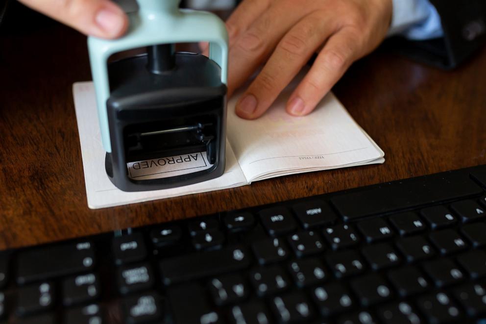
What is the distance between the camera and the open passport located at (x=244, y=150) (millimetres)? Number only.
429
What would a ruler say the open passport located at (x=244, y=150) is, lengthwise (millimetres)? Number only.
173
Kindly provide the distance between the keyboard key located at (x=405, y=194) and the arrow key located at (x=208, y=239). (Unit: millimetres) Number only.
116
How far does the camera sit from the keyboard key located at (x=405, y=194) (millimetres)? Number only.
396
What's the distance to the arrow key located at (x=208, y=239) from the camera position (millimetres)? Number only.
355
